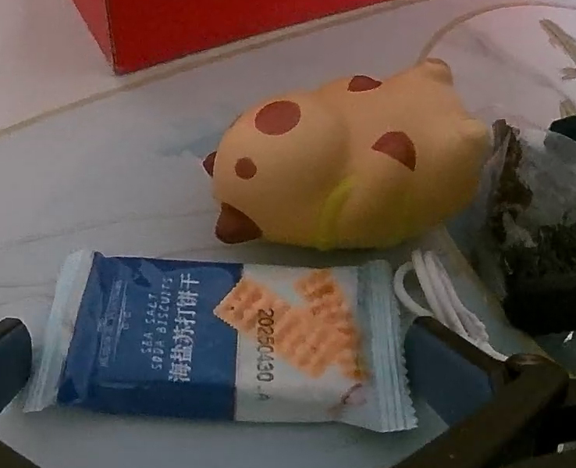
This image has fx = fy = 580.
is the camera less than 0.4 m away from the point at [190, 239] Yes
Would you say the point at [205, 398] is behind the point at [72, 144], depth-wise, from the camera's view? No
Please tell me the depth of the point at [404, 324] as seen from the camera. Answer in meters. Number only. 0.152
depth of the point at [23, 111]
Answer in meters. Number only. 0.202
